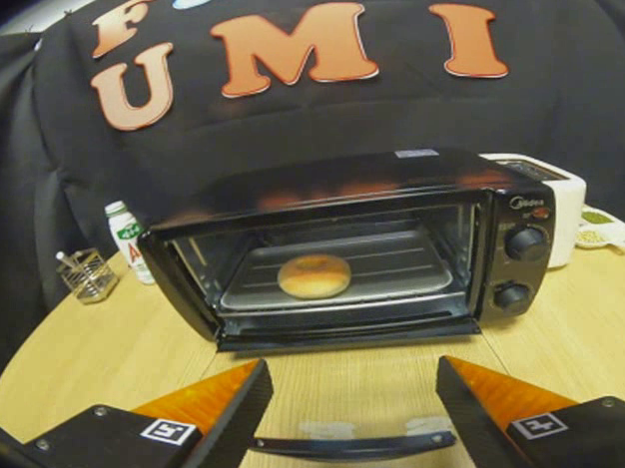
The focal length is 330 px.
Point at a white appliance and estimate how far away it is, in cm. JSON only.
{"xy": [565, 198], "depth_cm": 35.2}
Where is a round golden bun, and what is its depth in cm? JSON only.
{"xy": [313, 275], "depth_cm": 33.5}
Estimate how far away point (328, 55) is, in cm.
65.9
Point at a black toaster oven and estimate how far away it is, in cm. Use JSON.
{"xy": [503, 210], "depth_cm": 23.6}
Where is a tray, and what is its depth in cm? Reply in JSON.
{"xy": [403, 264], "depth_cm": 36.5}
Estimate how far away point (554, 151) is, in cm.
76.0
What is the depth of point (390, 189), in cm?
25.7
